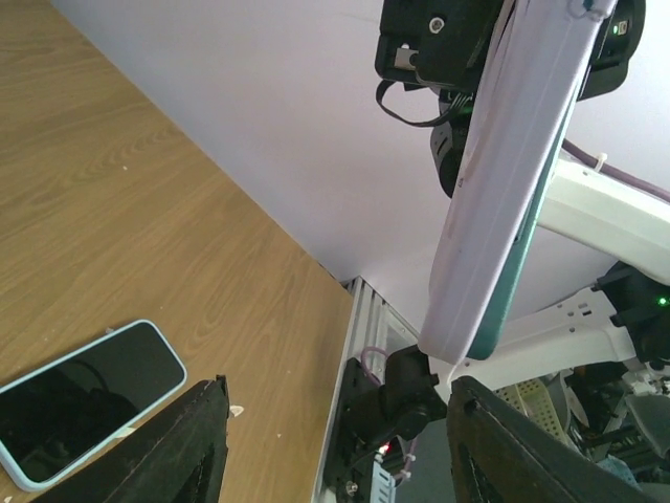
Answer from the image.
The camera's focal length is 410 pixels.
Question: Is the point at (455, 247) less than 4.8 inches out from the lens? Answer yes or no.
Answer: Yes.

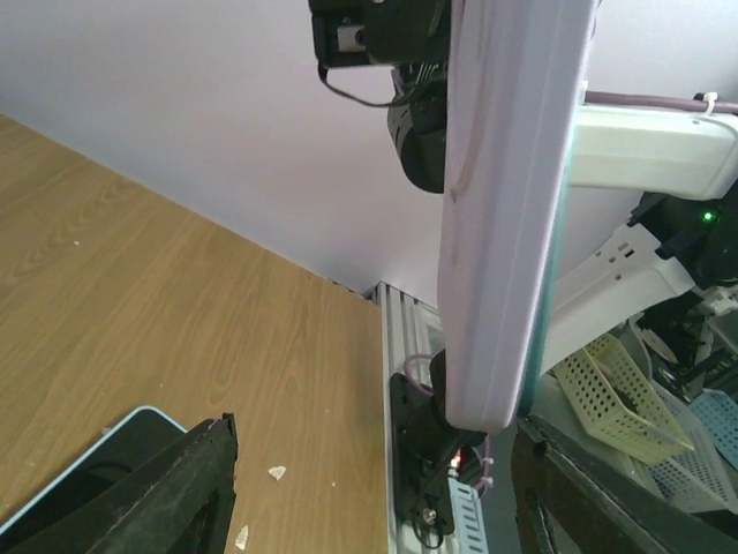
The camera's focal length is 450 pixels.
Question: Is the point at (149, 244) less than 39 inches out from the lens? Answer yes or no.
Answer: Yes.

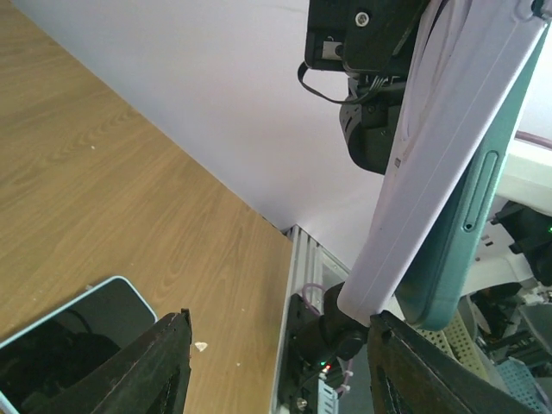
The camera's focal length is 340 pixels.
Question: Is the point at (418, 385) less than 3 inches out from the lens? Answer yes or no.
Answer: Yes.

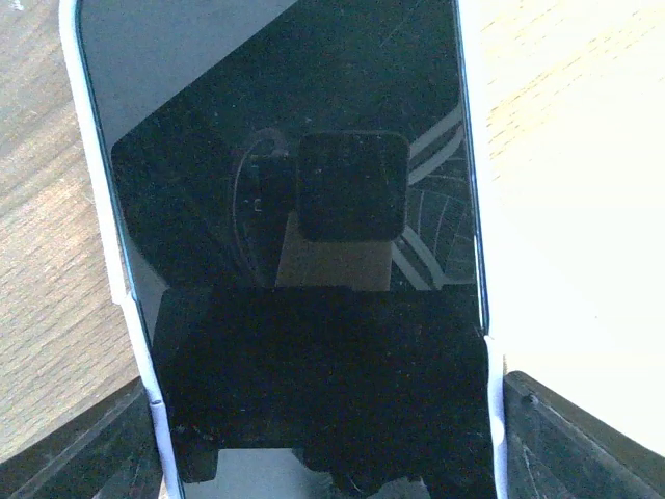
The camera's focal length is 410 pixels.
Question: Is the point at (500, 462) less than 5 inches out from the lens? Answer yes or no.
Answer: Yes.

